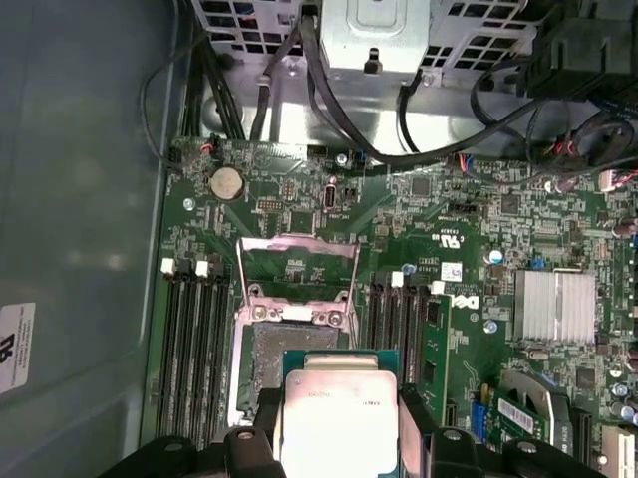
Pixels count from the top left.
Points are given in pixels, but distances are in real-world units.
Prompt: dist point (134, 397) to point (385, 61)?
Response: 232mm

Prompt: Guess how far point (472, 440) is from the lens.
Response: 104mm

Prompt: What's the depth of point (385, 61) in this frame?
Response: 175mm

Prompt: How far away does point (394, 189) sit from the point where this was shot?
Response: 253mm

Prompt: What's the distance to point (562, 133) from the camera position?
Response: 263mm

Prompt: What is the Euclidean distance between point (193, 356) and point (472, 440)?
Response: 182mm

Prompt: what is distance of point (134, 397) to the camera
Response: 236mm

